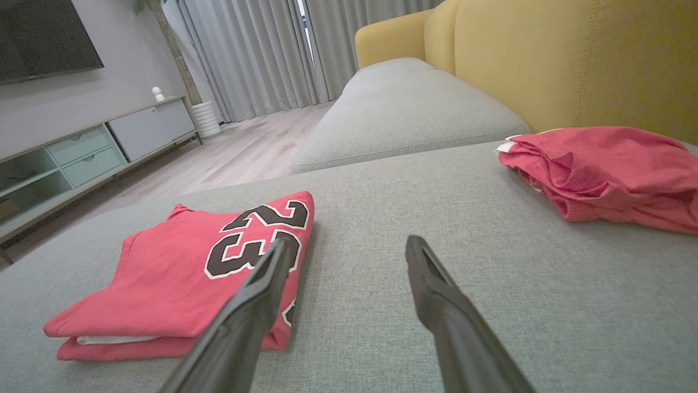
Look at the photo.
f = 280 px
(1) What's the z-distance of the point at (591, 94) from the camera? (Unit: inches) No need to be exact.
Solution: I'd estimate 20 in.
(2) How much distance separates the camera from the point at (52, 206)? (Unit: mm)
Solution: Estimated at 1592 mm.
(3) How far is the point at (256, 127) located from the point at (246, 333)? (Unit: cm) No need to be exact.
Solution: Around 339 cm.
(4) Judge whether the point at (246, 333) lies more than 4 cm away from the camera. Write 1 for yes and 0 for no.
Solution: 1
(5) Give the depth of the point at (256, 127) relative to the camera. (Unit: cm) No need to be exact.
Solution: Roughly 321 cm.
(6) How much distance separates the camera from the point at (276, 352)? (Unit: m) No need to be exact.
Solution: That's 0.18 m.
